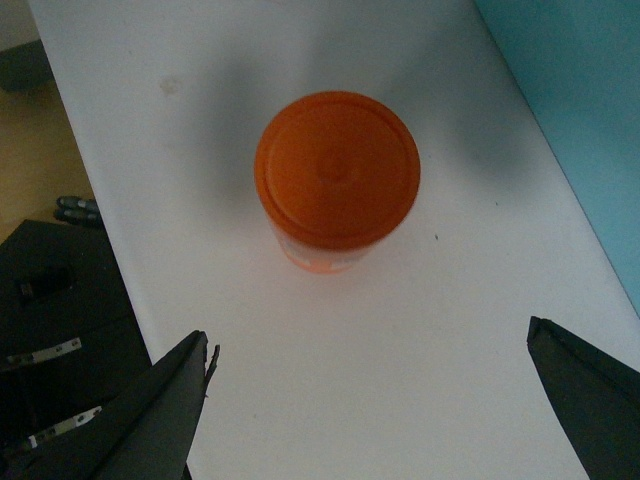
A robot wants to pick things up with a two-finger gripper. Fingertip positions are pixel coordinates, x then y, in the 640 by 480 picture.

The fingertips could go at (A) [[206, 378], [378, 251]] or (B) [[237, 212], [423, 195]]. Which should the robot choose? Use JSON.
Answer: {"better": "B", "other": "finger_hits_object"}

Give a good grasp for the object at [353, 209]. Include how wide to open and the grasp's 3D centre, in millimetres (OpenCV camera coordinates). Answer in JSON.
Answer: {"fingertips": [[232, 174], [426, 222]], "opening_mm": 70, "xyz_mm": [3, -16, 139]}

